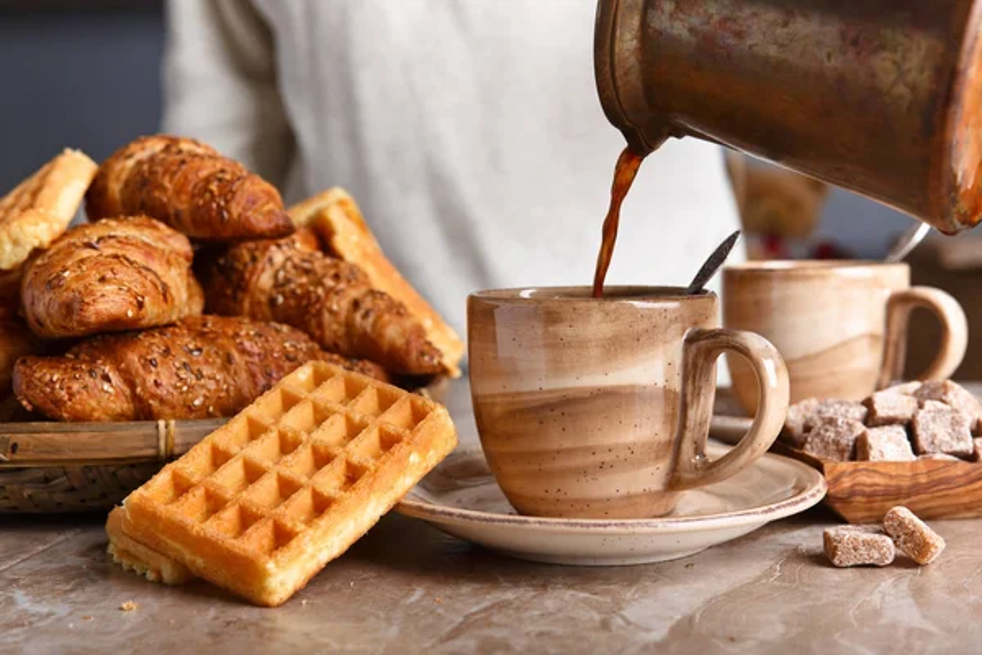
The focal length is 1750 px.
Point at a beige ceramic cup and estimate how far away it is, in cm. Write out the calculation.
Location: (609, 398)
Edges: (472, 388), (786, 408)
Size in the image = √((786 − 472)² + (408 − 388)²) = 315 px
Actual size ≈ 11.0 cm
Depth = focal length × actual size / size in the image = 1750 × 11.0 / 315 = 61.1 cm
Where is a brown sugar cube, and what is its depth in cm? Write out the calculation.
Location: (858, 546)
Edges: (822, 539), (896, 549)
Size in the image = √((896 − 822)² + (549 − 539)²) = 75 px
Actual size ≈ 2.6 cm
Depth = focal length × actual size / size in the image = 1750 × 2.6 / 75 = 60.7 cm
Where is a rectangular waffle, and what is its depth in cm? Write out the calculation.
Location: (290, 480)
Edges: (156, 549), (437, 405)
Size in the image = √((437 − 156)² + (549 − 405)²) = 316 px
Actual size ≈ 11.2 cm
Depth = focal length × actual size / size in the image = 1750 × 11.2 / 316 = 62.0 cm
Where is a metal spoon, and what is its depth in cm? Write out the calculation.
Location: (712, 264)
Edges: (688, 293), (738, 230)
Size in the image = √((738 − 688)² + (293 − 230)²) = 80 px
Actual size ≈ 3.0 cm
Depth = focal length × actual size / size in the image = 1750 × 3.0 / 80 = 65.6 cm
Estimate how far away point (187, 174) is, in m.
0.81
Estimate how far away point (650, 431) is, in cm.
61.0
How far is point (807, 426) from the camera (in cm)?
69.8
